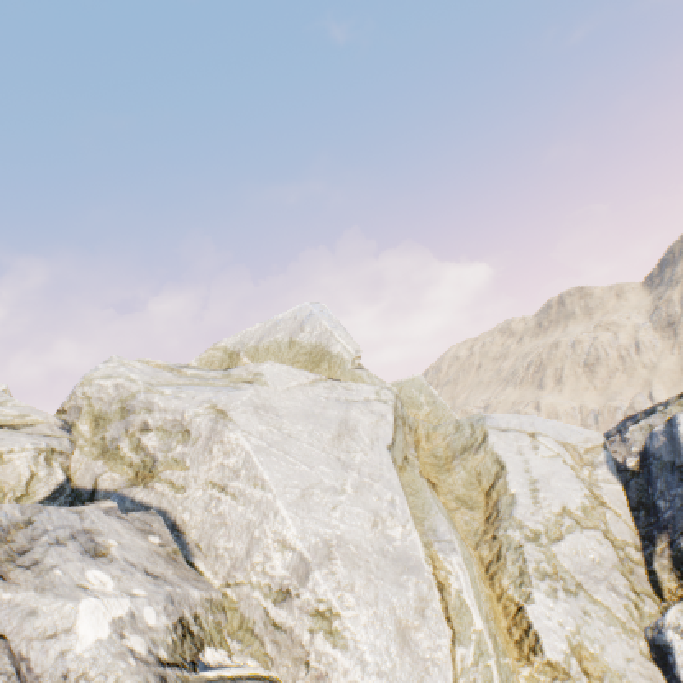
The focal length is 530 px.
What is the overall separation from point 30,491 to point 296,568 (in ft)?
17.8

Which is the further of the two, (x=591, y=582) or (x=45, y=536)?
(x=591, y=582)

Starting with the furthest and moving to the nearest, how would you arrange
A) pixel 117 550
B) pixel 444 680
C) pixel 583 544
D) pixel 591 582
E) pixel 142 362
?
1. pixel 142 362
2. pixel 583 544
3. pixel 591 582
4. pixel 117 550
5. pixel 444 680

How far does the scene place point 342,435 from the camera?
1040cm

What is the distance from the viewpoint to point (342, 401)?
11.4 metres

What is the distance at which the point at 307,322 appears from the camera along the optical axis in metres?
14.0

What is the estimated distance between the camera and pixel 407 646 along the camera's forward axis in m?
7.17

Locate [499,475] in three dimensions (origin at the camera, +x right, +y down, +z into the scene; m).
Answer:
(3.19, 2.67, 11.51)

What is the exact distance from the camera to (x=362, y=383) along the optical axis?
12661mm

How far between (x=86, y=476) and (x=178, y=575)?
11.1ft

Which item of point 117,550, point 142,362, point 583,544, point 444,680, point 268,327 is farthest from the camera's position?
point 268,327

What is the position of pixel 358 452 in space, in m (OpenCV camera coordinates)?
(0.26, 1.99, 10.15)

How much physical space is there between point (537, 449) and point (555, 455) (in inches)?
15.3

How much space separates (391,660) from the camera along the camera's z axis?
22.7 ft

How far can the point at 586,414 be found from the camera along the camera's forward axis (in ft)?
252

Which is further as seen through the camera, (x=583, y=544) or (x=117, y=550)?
(x=583, y=544)

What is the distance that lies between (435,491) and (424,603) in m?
3.85

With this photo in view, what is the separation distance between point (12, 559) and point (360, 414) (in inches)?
254

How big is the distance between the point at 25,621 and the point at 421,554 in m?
5.33

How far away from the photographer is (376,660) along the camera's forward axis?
6845 millimetres

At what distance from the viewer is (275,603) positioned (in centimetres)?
750

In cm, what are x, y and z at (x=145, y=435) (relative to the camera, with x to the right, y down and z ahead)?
(-377, 175, 1006)

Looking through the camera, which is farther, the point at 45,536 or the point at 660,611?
the point at 660,611
